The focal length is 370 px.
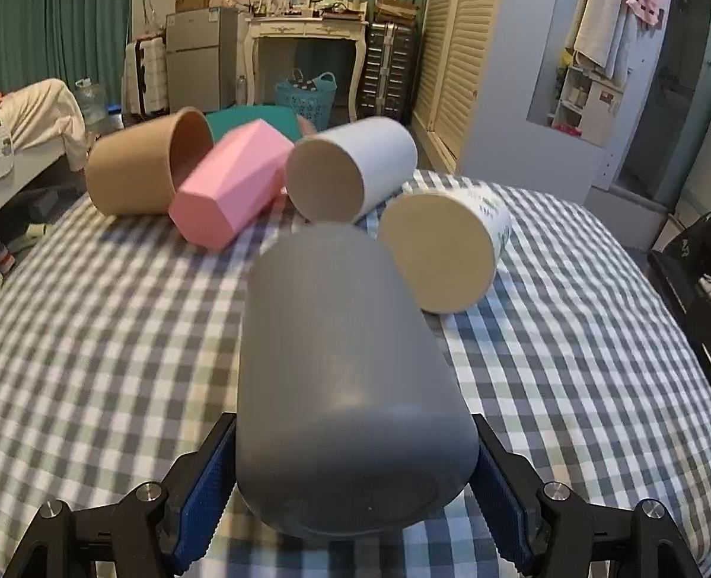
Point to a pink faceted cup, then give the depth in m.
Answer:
(229, 191), 0.217 m

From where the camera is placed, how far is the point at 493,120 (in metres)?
1.157

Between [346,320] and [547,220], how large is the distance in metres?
0.315

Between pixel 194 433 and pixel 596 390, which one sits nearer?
pixel 194 433

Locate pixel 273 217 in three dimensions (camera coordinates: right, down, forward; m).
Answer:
(-0.063, -0.056, 0.275)

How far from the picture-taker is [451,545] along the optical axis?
11.1cm

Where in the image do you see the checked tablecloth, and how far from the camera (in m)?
(86, 345), 0.164 m

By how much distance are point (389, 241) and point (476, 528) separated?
0.155m

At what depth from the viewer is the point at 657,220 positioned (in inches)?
53.88

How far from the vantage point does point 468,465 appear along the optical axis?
8.3 centimetres

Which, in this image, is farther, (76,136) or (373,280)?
(76,136)

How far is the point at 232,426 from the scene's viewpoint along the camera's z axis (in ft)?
0.319

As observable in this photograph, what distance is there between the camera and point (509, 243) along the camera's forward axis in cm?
28.2

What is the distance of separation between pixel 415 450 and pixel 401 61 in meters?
2.409

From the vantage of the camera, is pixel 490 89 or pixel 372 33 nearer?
pixel 490 89

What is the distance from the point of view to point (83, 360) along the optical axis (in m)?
0.156

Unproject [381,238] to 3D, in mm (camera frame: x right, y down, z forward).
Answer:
(15, -29, 211)

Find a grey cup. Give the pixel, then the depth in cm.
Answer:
(347, 387), 8.1 cm

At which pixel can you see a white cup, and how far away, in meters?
[350,173], 0.233 meters

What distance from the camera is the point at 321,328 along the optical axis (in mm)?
97

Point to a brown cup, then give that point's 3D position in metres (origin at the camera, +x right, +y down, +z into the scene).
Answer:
(146, 168), at (-0.146, -0.089, 0.218)

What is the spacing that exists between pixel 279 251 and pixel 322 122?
195.8 centimetres
